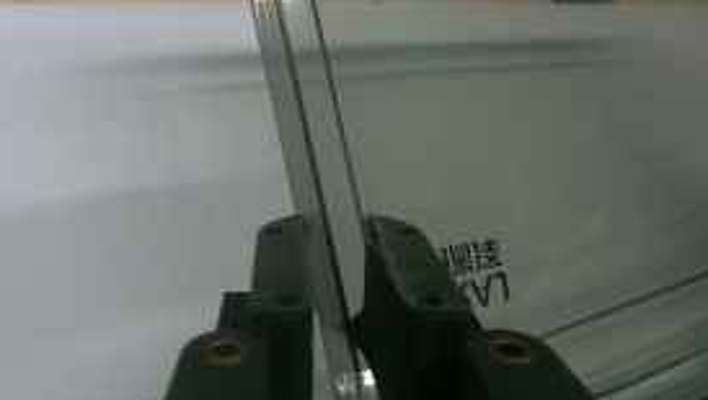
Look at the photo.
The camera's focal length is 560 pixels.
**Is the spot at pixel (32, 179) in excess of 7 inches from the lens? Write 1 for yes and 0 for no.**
0

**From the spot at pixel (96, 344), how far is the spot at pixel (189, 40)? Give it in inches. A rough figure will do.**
4 inches.

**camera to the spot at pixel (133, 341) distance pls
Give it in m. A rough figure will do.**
0.12 meters.

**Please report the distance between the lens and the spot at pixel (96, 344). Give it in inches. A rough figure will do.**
5 inches.

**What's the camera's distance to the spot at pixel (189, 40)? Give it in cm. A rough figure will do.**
16 centimeters.

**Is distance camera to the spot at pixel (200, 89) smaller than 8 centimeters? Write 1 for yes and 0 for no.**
0

